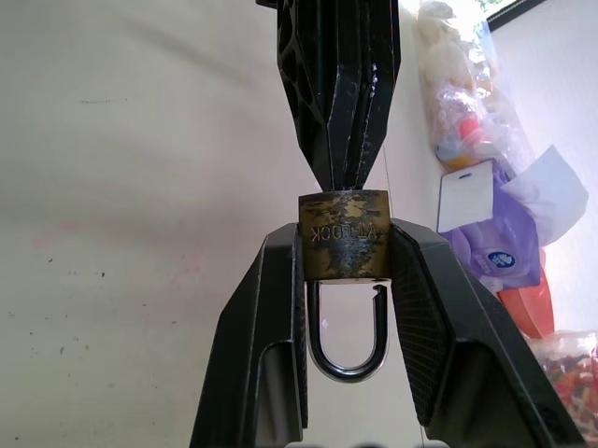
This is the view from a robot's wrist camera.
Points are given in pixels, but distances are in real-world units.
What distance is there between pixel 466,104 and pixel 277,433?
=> Looks like 42.7cm.
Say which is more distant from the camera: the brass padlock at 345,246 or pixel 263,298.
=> The brass padlock at 345,246.
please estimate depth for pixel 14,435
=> Its depth is about 10.3cm.
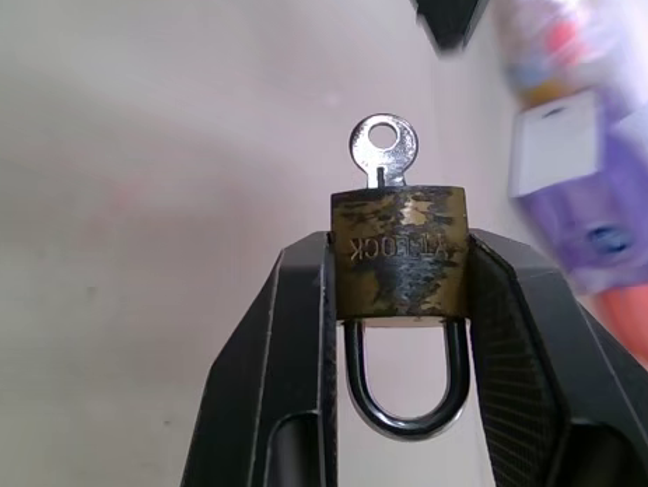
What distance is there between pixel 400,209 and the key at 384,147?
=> Looks like 1.3cm.
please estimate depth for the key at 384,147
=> Its depth is about 9.9cm.
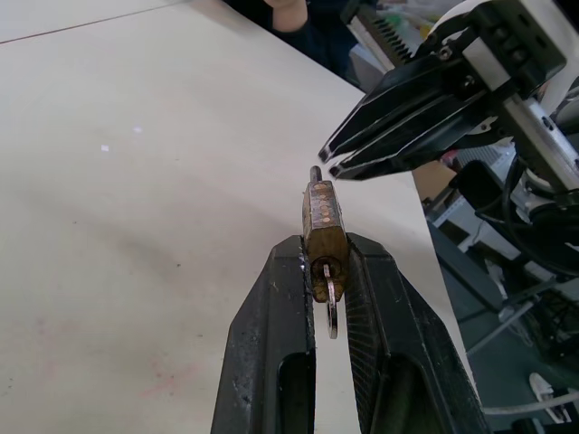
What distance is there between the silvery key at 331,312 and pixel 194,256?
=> Looks like 12.5cm.
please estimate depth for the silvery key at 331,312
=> Its depth is about 8.3cm.
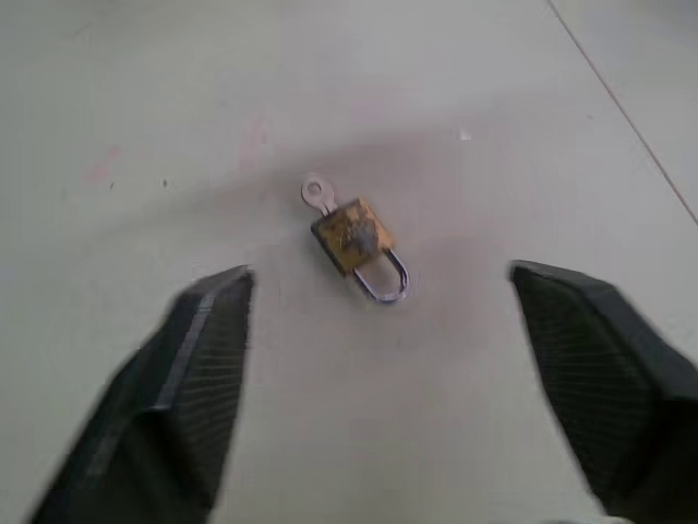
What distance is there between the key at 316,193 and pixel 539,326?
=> Looks like 10.1cm.
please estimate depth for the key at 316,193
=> Its depth is about 16.8cm.
